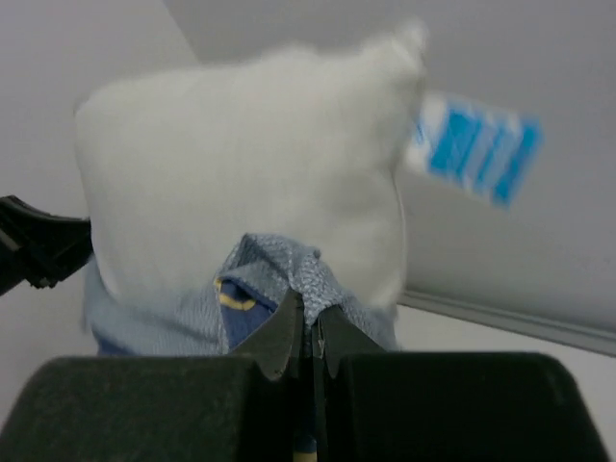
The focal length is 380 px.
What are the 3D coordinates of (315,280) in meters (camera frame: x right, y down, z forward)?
(0.001, 0.017, 0.136)

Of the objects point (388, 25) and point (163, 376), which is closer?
point (163, 376)

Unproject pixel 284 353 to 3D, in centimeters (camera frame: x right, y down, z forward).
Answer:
(-0.6, 2.5, 8.0)

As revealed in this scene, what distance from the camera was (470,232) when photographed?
26.16 inches

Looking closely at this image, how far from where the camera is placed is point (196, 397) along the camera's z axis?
0.032m

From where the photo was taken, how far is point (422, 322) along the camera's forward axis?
0.795 metres

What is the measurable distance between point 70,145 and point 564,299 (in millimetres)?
896

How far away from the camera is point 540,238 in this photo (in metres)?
0.585

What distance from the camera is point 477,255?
0.687 m

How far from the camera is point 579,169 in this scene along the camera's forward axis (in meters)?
0.484

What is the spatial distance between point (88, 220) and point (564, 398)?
456 millimetres

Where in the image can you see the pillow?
(251, 164)

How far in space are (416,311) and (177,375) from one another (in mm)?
844

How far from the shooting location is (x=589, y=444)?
0.029 meters

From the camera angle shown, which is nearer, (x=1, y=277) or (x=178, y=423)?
(x=178, y=423)

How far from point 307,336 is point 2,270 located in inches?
15.68

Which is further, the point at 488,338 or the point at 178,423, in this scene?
the point at 488,338

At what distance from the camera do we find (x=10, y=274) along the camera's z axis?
0.363 metres
